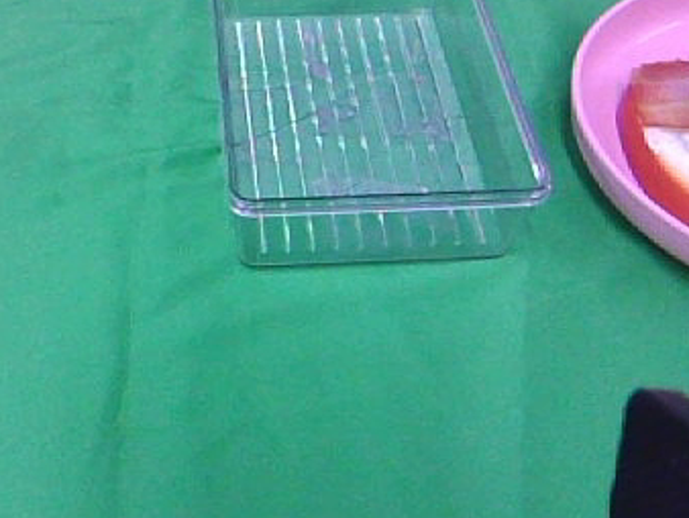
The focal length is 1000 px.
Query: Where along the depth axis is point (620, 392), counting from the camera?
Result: Roughly 42.5 centimetres.
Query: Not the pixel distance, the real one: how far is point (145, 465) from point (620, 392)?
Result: Roughly 19.1 centimetres.
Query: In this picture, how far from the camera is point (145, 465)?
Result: Roughly 38.1 centimetres.
